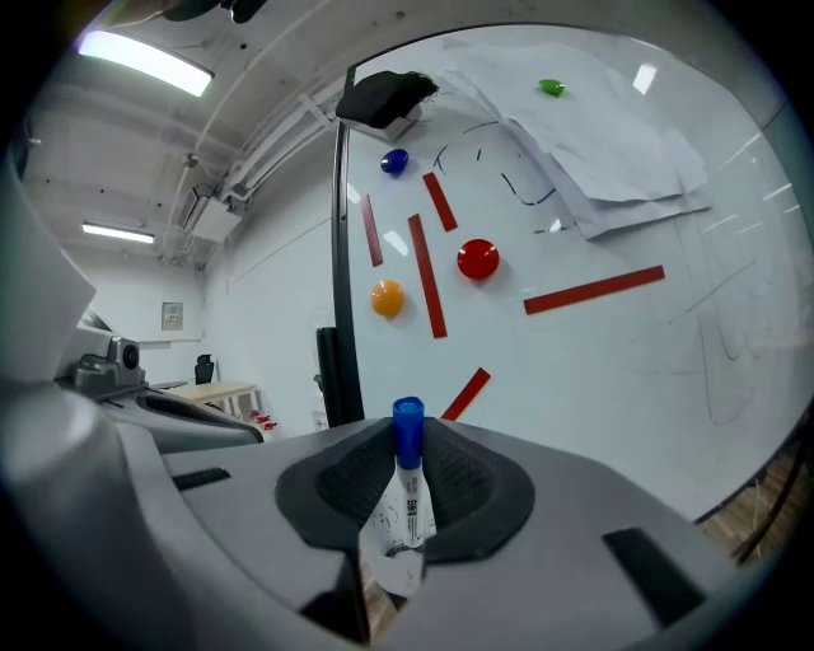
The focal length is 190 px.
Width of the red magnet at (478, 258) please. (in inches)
1.1 in
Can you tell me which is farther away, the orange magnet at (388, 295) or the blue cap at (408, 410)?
the orange magnet
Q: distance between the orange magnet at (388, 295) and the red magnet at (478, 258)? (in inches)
2.9 in
